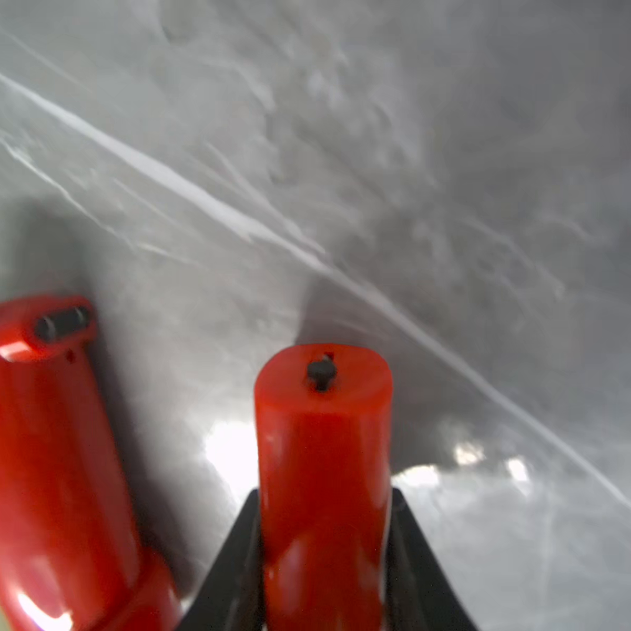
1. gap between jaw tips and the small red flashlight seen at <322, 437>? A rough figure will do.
4 cm
